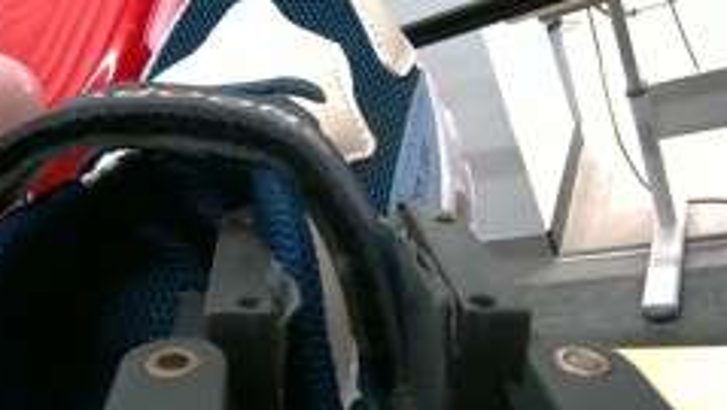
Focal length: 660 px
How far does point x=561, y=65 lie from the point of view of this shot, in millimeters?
The camera is 2296 millimeters from point x=561, y=65.
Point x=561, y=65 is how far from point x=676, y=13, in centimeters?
Roughly 53.0 centimeters in a straight line.
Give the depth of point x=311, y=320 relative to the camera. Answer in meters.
Somewhere near 0.085 meters.
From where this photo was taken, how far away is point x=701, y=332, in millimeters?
That's 1438 millimeters.
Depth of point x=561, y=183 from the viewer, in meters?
2.067 meters or so.
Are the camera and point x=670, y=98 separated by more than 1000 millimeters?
Yes
